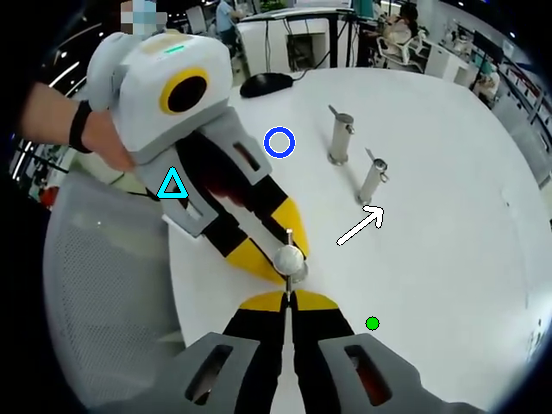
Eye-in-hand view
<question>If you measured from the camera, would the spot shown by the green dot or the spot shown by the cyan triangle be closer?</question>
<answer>spot shown by the cyan triangle</answer>
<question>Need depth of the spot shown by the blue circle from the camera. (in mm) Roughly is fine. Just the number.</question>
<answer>240</answer>
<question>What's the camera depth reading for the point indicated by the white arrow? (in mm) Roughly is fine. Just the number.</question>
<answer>182</answer>
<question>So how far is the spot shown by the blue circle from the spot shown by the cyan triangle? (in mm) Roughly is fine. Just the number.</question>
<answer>174</answer>
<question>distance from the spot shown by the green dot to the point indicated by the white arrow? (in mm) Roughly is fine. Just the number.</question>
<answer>120</answer>
